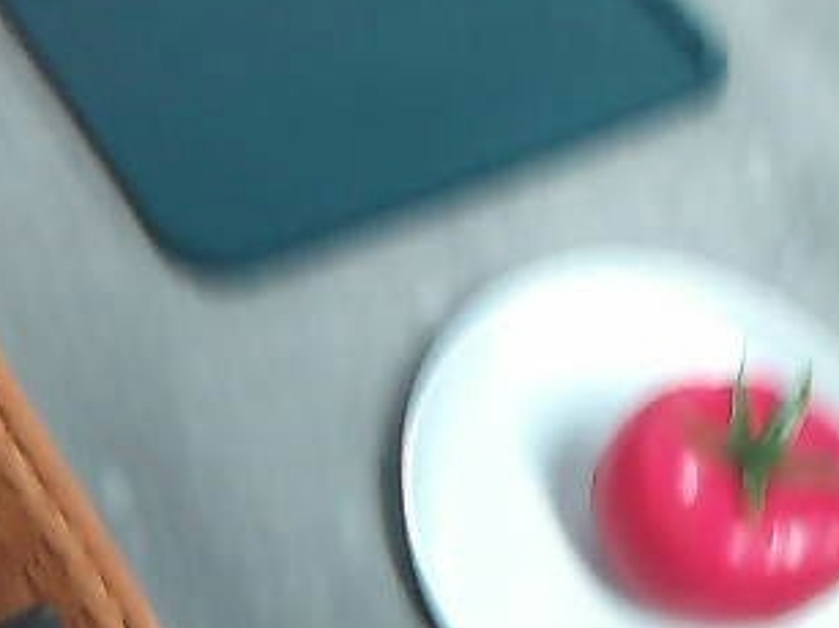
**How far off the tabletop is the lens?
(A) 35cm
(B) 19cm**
(A)

